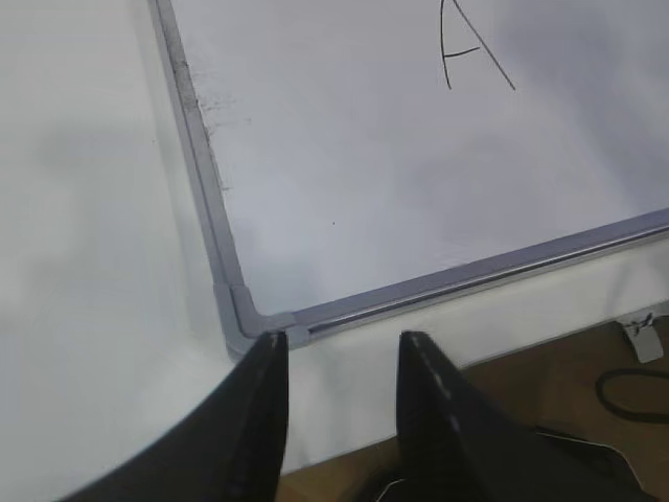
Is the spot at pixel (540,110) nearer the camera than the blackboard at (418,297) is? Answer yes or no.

no

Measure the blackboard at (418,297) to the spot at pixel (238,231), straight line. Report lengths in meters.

0.126

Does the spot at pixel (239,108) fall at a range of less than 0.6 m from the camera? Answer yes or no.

yes

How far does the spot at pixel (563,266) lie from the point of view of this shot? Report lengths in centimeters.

35.2

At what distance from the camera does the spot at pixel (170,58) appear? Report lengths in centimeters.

41.0

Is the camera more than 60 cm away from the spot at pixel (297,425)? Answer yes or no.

no

